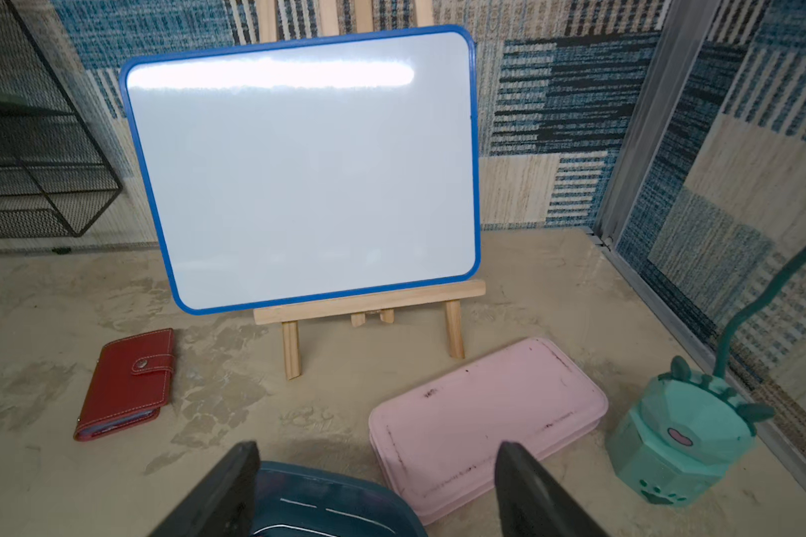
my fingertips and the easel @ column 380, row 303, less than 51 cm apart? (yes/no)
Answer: yes
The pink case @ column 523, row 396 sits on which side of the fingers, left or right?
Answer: right
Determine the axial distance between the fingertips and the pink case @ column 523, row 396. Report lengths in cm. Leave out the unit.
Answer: 16.0
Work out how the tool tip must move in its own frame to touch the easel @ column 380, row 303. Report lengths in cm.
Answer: right: 0.1, down: 8.2 and forward: 21.6
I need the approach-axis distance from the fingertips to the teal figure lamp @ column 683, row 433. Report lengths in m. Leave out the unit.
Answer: 0.094
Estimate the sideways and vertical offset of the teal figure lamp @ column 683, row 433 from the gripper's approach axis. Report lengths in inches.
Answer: right: 8.0 and down: 4.0
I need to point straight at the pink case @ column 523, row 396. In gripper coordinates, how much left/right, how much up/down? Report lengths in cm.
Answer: right: 12.9 and down: 13.8
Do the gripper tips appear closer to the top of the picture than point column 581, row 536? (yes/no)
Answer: yes
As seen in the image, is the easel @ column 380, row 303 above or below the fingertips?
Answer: above
